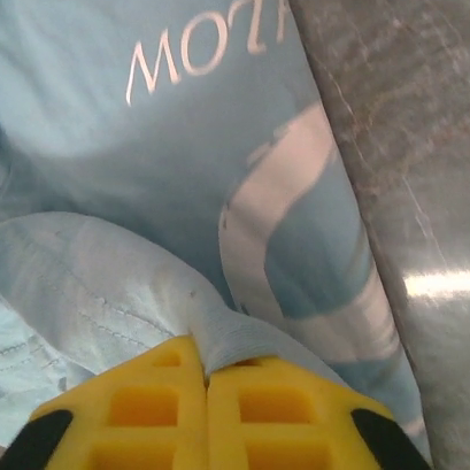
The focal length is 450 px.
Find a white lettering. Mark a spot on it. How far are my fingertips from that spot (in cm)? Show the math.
Where the fingertips would meet: at (211, 359), depth ≈ 9.3 cm
White lettering: at (218, 21), depth ≈ 12.2 cm
Forward = object depth − fingertip depth = 12.2 − 9.3 = 2.9 cm
Right of the fingertips ≈ 0.2 cm
Down from the fingertips ≈ -8.1 cm
Straight-line distance = √(forward² + right² + down²) = √(2.9² + 0.2² + (-8.1)²) = 8.6 cm
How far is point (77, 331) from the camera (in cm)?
14.1
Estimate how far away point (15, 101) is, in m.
0.157
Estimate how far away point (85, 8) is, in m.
0.133
